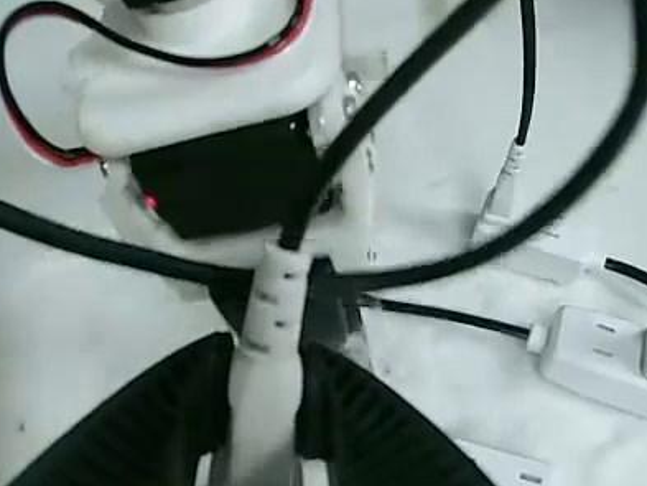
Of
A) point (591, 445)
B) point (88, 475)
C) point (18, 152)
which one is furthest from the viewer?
point (18, 152)

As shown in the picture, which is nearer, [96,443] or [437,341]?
[96,443]

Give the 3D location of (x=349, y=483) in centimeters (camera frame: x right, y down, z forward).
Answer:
(0.3, 3.1, 9.7)

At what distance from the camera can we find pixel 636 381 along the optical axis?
0.942 feet

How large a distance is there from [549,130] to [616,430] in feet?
0.587

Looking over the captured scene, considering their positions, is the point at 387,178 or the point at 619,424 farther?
the point at 387,178

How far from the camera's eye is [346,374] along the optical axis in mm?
123

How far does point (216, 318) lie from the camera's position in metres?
0.311

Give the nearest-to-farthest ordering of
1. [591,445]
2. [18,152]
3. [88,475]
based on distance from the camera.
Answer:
[88,475]
[591,445]
[18,152]

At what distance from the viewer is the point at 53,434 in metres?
0.270

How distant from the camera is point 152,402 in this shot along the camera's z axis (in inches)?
4.30

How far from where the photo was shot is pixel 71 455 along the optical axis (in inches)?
3.82

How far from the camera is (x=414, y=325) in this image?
1.037 ft

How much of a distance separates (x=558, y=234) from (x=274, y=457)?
235 mm

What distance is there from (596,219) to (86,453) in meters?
0.313

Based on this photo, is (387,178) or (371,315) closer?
(371,315)

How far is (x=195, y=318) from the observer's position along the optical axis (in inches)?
12.24

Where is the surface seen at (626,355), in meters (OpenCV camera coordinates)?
(0.114, 0.042, 0.292)

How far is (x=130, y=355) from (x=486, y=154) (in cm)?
21.1

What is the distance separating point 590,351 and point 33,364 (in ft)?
0.708

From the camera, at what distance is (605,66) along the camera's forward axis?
0.450 meters

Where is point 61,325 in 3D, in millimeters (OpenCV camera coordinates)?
(-108, 34, 304)

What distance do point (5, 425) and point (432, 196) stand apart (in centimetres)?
21.8
